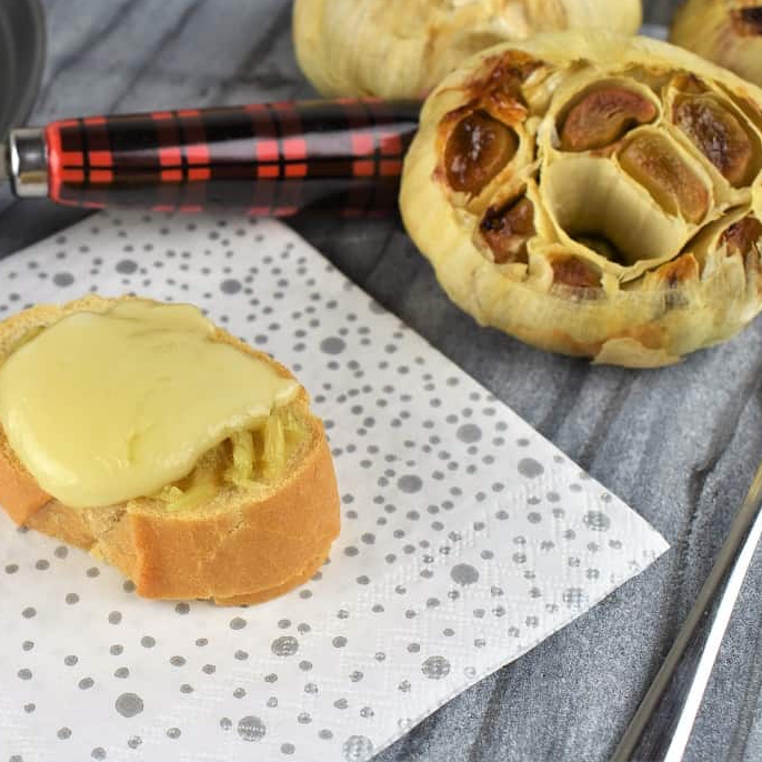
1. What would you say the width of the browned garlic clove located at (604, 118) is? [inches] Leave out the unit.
0.4
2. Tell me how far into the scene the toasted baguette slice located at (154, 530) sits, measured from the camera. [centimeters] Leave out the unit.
32.6
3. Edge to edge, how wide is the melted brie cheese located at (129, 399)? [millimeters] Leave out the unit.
31
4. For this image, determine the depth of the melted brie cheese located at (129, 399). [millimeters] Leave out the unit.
332
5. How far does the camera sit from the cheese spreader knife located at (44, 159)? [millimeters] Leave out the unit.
387
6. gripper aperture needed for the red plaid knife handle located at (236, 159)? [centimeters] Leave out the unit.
1.9
